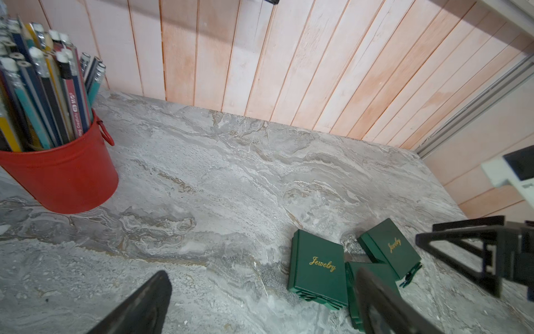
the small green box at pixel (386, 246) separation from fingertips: 0.350 m.
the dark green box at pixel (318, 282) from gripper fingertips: 0.214 m.
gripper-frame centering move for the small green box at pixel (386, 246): Right 0.231 m, down 0.185 m.
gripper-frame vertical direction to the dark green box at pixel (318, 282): Down.
